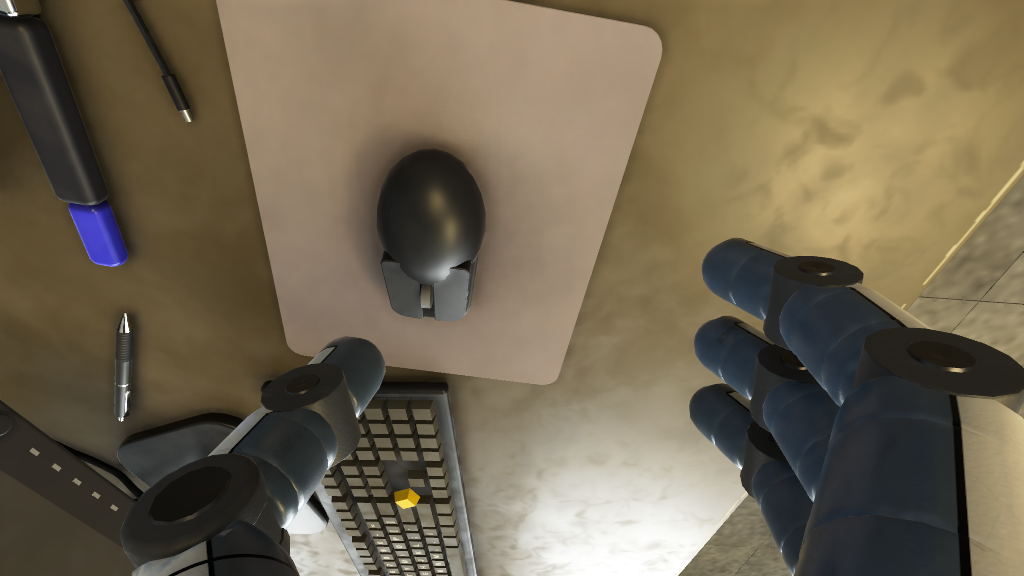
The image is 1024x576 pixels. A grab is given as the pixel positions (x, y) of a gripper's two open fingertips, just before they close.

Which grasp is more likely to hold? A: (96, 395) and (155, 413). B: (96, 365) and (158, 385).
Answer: B

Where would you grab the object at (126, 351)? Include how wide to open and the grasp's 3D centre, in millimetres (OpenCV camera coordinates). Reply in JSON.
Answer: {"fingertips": [[106, 362], [149, 375]], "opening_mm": 31, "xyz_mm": [-303, 64, 360]}

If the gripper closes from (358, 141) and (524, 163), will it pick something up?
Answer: No

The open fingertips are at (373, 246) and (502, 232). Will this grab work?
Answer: Yes

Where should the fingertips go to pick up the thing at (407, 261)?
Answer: [[365, 229], [501, 248]]

